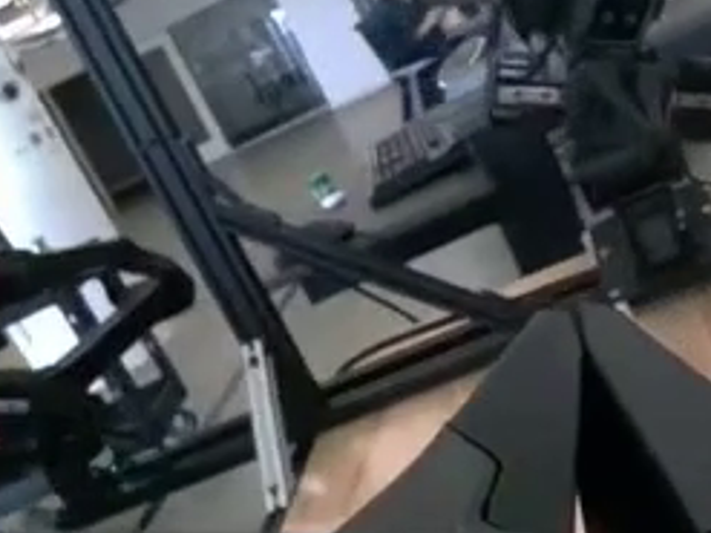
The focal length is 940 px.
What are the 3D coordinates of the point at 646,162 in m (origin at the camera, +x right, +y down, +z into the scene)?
(0.253, -0.089, 0.776)

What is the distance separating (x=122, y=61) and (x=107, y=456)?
0.421 metres

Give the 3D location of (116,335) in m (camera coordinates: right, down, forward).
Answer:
(-0.265, 0.076, 1.106)

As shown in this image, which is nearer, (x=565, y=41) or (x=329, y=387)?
(x=565, y=41)

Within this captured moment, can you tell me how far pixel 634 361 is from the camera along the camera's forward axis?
85mm

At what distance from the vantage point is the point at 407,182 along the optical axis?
142.9 cm

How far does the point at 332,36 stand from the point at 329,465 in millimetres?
3906

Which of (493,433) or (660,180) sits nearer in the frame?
(493,433)

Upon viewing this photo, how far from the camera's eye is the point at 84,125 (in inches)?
171.02

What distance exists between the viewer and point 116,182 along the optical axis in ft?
14.352

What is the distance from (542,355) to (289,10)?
4.608 meters

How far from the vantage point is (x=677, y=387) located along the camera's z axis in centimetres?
7.8

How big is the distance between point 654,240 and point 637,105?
0.188 m

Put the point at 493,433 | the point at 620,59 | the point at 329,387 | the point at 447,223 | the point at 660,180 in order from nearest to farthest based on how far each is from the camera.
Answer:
the point at 493,433, the point at 620,59, the point at 660,180, the point at 329,387, the point at 447,223

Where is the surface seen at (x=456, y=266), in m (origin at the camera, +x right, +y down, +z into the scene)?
(0.144, -0.001, 1.290)

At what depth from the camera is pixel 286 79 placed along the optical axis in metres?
4.587

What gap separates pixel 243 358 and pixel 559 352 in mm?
800

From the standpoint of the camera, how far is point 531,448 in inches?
2.72

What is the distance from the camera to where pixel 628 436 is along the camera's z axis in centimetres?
7.7

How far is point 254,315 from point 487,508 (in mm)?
808

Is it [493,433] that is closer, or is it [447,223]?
[493,433]

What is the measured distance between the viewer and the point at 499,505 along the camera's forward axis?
0.201 feet

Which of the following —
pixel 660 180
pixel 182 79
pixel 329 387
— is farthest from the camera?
pixel 182 79
